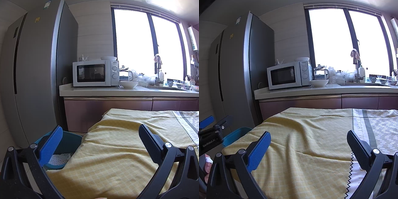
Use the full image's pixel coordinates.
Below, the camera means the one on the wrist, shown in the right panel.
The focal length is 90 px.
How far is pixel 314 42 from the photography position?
119.8cm

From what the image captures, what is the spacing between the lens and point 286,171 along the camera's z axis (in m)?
0.151

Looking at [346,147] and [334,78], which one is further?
[334,78]

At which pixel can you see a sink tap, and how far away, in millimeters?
(357,71), 979 millimeters

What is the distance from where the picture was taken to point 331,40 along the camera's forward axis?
44.46 inches

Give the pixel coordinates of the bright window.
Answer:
(345, 41)

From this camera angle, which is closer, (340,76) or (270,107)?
(270,107)

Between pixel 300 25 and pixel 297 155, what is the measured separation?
1.497m

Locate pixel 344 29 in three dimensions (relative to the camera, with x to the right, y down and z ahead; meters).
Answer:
(0.653, -1.098, 1.025)

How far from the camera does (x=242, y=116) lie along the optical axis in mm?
806

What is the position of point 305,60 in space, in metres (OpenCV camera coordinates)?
(0.071, -0.419, 0.940)

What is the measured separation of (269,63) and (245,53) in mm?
428

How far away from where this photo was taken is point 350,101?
62.9 cm

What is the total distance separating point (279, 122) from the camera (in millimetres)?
384

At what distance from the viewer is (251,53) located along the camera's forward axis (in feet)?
2.479

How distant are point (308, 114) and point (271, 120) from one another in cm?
17.3

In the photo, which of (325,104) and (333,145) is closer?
(333,145)

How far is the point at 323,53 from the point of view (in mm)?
1204

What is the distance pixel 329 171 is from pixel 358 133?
167mm
